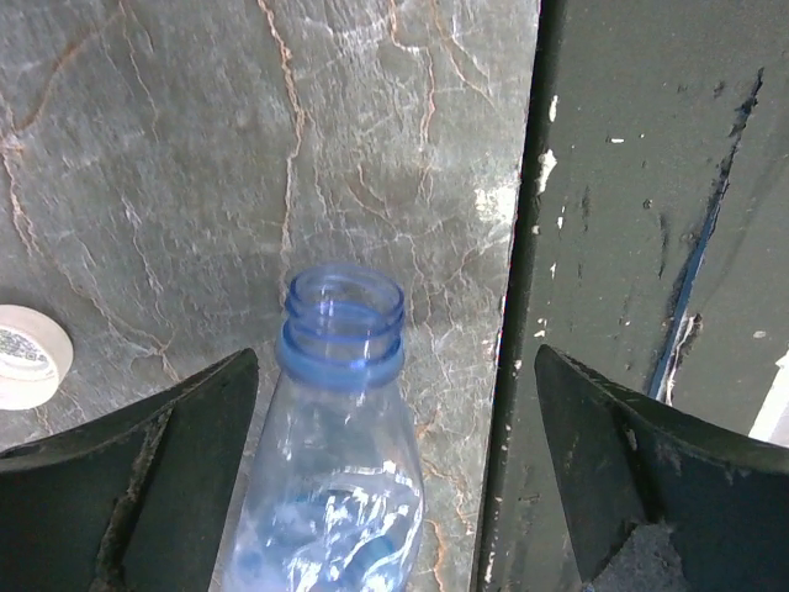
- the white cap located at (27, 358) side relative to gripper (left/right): left
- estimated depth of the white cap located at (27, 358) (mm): 149
